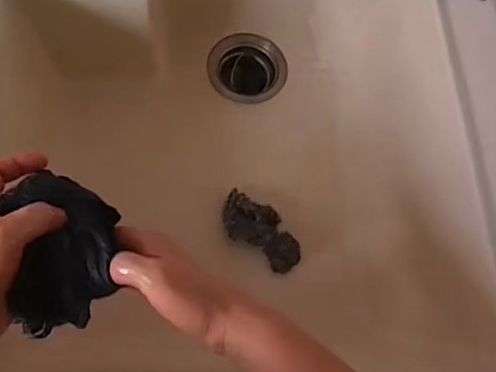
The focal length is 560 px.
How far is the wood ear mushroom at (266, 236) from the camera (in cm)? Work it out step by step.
Opposite edges: (224, 202), (301, 259)
True size ≈ 11.5 cm
Size in pixels = √((301 − 224)² + (259 − 202)²) = 96 px
Depth = focal length × true size / size in pixels = 560 × 11.5 / 96 = 67.1 cm
